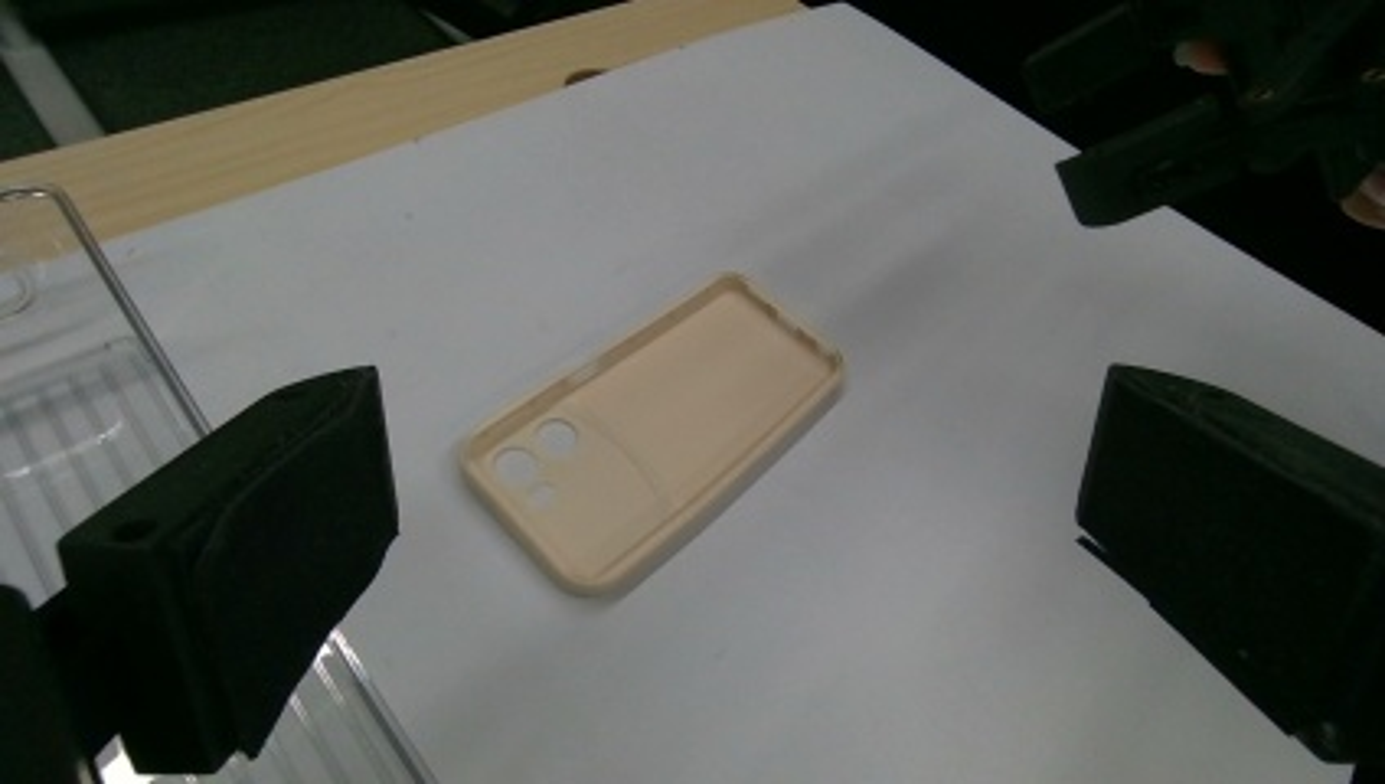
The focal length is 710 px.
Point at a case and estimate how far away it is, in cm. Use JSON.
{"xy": [654, 436], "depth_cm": 30.0}
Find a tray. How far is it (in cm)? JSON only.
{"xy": [66, 406], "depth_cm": 25.5}
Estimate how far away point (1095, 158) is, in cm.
19.8
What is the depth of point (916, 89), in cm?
52.3
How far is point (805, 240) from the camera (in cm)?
39.6
